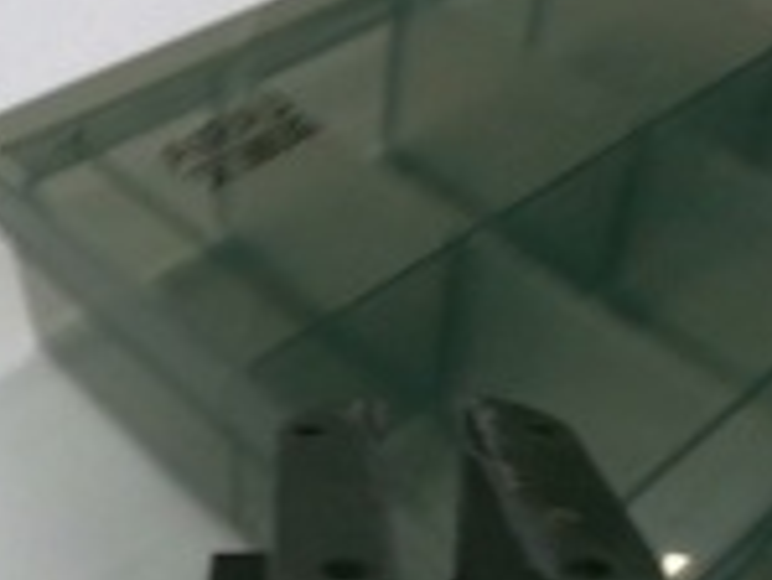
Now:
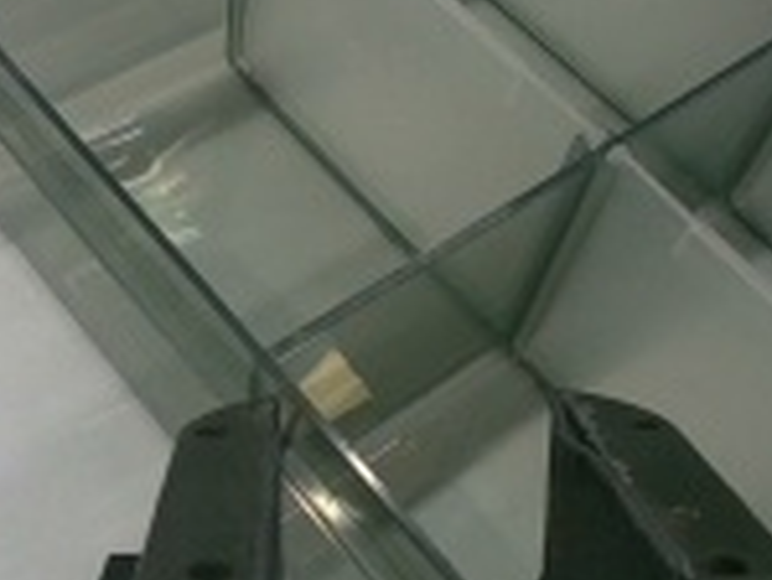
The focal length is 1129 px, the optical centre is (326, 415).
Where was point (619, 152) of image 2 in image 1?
[478, 241]
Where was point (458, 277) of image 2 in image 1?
[376, 337]
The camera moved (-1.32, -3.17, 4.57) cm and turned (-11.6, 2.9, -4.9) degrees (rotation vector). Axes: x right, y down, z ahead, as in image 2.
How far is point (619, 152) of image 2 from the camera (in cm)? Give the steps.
In image 1: (478, 241)
Lens distortion: small
Corrected for the turn = (478, 241) rotated by (11.6, -2.9, 4.9) degrees = (452, 10)
Shift in x = 452 − 619 = -167 px
Pixels from centre = 452 − 326 = 126 px
Depth = (focal length × move right − pixels from centre × move ahead) / shift = (1129 × (-1.32) − 126 × 4.57) / (-167) = (-1490.28 − 575.82) / (-167) = -2066.1 / (-167) = 12.4 cm
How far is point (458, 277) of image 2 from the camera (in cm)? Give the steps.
In image 1: (376, 337)
Lens distortion: small
Corrected for the turn = (376, 337) rotated by (11.6, -2.9, 4.9) degrees = (336, 104)
Shift in y = 104 − 277 = -173 px
Pixels from centre = 104 − 415 = -311 px
Depth = (focal length × move down − pixels from centre × move ahead) / shift = (1129 × (-3.17) − (-311) × 4.57) / (-173) = (-3578.93 − (-1421.27)) / (-173) = -2157.66 / (-173) = 12.5 cm
